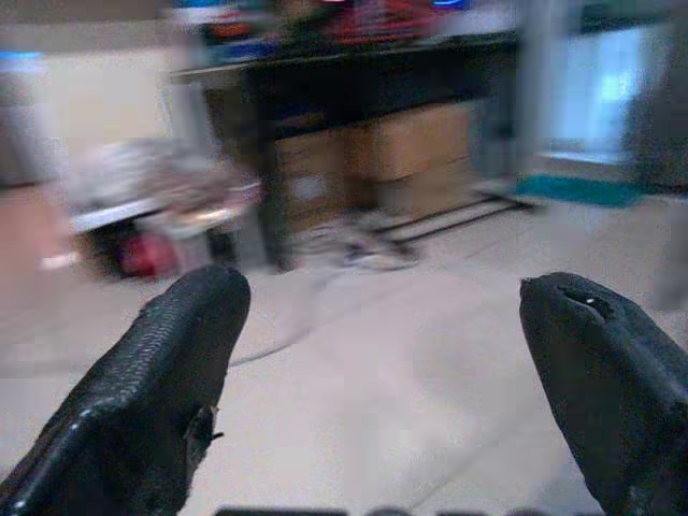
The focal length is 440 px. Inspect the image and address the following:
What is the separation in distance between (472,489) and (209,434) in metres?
0.811

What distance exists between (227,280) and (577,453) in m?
0.075

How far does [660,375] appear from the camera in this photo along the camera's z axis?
62 millimetres

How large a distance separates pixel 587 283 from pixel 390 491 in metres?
0.795

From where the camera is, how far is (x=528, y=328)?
0.096m

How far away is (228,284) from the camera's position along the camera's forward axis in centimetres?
8.6

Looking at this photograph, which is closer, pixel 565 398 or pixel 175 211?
pixel 565 398

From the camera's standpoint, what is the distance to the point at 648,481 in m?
0.064

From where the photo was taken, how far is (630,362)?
6.6 cm

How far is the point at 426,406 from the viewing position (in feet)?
2.964

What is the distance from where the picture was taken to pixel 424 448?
32.61 inches

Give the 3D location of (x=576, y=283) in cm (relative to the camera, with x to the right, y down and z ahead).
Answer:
(4.4, 0.5, 8.5)

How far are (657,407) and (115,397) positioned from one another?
0.075 metres

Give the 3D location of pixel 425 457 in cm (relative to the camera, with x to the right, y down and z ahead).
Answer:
(14.0, 37.3, 81.4)

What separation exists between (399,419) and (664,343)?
877mm

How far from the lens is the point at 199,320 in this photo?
0.073 meters

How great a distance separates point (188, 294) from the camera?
7.7cm

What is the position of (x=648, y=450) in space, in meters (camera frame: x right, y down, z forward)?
(0.043, 0.028, 0.063)
